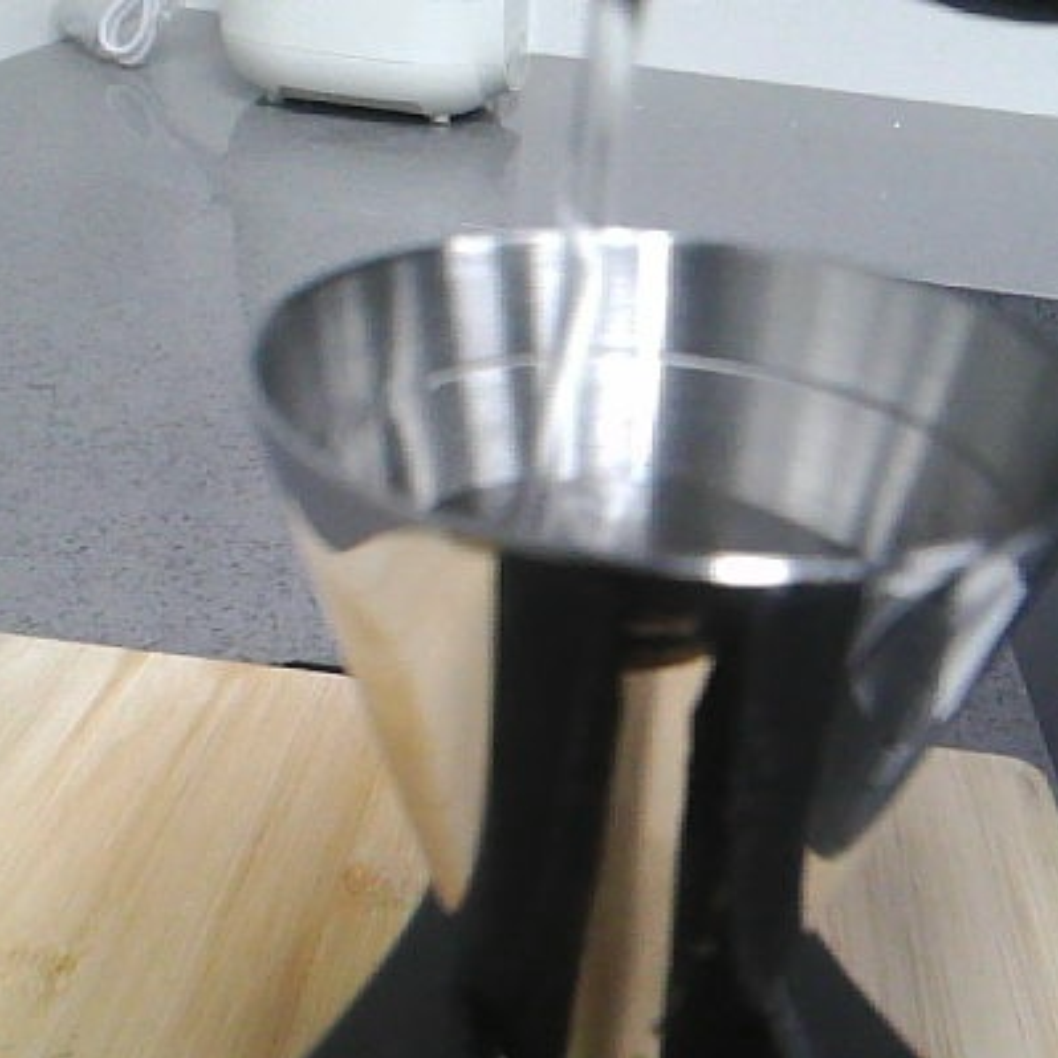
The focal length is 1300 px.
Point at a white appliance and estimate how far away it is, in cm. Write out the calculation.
Position in the image: (436, 59)
Endpoints: (232, 60), (523, 60)
Size in the image = 523 - 232 = 291 px
Physical size ≈ 21.2 cm
Distance from the camera = focal length * physical size / size in the image = 1300 * 21.2 / 291 = 94.7 cm
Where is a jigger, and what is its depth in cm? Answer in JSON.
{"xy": [666, 568], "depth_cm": 6.1}
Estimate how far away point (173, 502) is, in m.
0.435
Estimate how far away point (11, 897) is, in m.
0.256
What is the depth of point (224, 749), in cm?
30.2
